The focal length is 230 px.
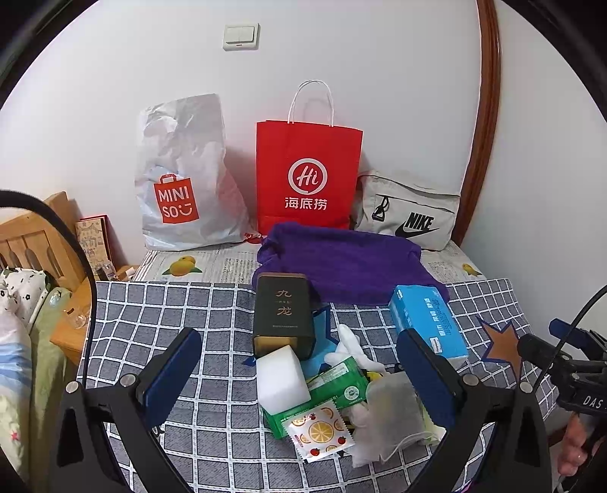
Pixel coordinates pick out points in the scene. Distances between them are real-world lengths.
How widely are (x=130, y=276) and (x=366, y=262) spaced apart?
2.410ft

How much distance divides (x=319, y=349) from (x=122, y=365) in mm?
304

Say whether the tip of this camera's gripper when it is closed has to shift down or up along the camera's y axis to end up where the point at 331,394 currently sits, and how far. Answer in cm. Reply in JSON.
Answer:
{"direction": "down", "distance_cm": 11.2}

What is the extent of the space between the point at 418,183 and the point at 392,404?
0.560 m

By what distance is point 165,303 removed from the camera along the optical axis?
1.159ft

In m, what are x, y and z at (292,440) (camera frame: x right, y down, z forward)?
(-0.008, 0.200, 0.208)

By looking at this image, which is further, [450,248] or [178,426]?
[450,248]

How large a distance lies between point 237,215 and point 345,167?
262 mm

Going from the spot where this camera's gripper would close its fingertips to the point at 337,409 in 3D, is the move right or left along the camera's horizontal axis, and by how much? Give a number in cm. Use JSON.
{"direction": "right", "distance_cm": 4.2}

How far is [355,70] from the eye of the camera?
45.3 cm

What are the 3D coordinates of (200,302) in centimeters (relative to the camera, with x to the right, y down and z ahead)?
(-16.7, 6.5, 36.4)

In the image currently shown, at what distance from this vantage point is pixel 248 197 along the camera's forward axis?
0.644 metres

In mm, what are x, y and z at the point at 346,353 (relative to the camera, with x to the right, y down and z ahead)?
(62, 120, 291)

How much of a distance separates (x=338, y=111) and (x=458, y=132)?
444 millimetres

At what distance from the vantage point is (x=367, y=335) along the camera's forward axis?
1.167 ft

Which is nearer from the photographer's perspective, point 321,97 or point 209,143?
point 209,143

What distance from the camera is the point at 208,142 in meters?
0.364

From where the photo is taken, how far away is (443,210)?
0.559m

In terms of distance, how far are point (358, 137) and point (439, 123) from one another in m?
0.384

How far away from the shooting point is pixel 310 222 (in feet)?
1.823

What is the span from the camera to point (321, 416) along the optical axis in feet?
0.705

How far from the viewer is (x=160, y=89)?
16.27 inches

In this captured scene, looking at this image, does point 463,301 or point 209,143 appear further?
point 463,301

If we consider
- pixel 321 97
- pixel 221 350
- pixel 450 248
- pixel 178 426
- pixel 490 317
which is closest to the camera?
pixel 178 426

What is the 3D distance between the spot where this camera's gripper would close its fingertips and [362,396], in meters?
0.160

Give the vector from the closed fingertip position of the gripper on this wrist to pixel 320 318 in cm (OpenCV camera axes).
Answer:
(3.4, 5.7, 24.8)

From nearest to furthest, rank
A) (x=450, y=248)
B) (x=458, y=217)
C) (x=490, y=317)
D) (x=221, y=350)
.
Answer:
(x=221, y=350)
(x=490, y=317)
(x=450, y=248)
(x=458, y=217)
